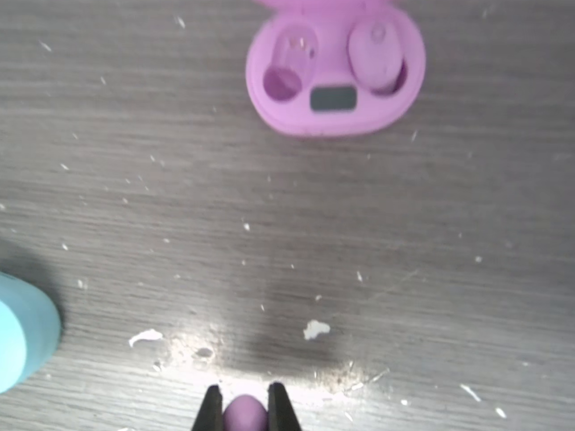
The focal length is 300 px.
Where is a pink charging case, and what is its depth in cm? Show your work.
Pixel: (337, 74)
Endpoints: (250, 47), (424, 47)
Size in the image = 424 - 250 = 174 px
Real size ≈ 5.6 cm
Depth = focal length × real size / size in the image = 300 × 5.6 / 174 = 9.7 cm
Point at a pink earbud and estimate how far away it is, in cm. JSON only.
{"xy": [245, 428], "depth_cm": 8.5}
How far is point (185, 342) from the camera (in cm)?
13.2
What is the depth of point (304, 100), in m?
0.100
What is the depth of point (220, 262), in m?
0.128
